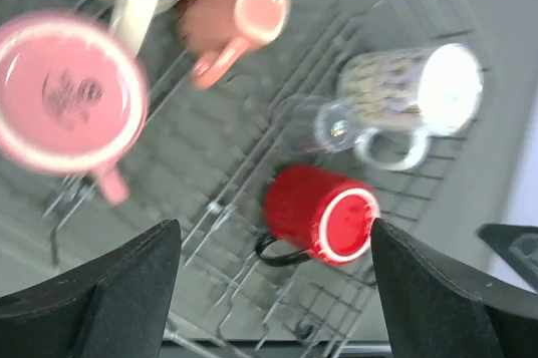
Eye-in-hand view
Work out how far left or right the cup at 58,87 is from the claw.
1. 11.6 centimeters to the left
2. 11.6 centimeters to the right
1.
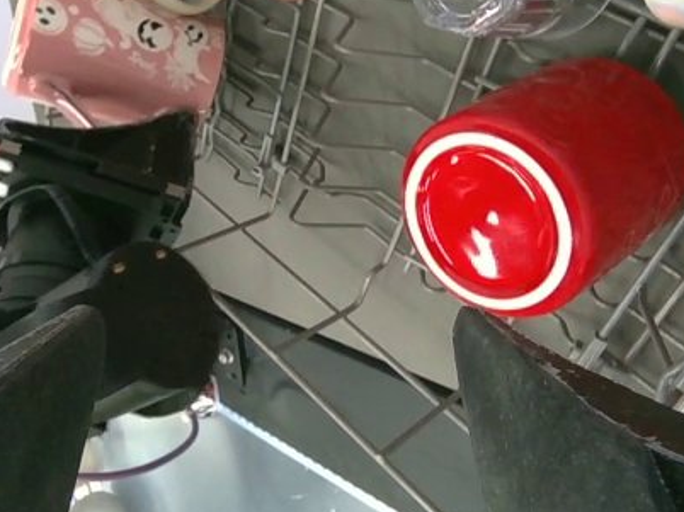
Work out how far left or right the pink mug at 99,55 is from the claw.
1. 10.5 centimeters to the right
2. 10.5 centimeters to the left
2.
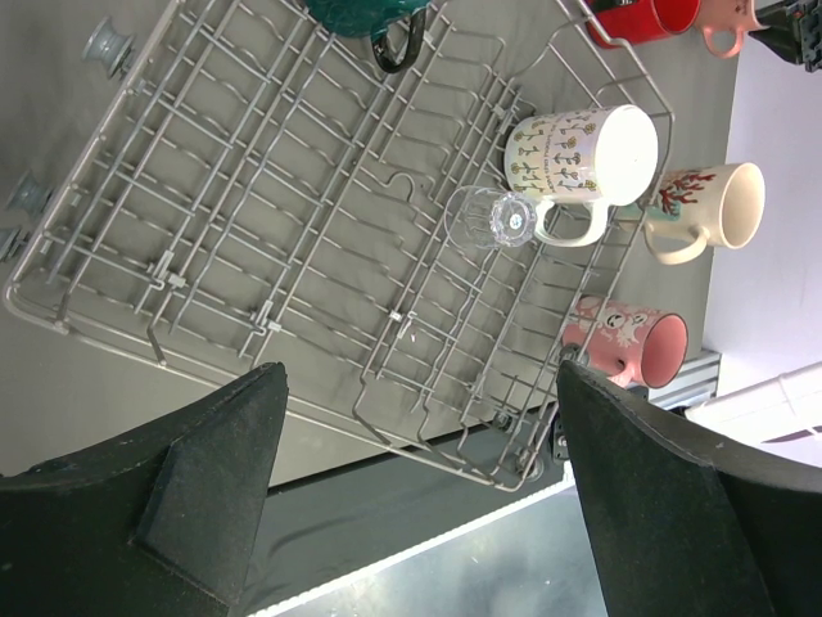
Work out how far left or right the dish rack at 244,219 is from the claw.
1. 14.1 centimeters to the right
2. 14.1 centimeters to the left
2.
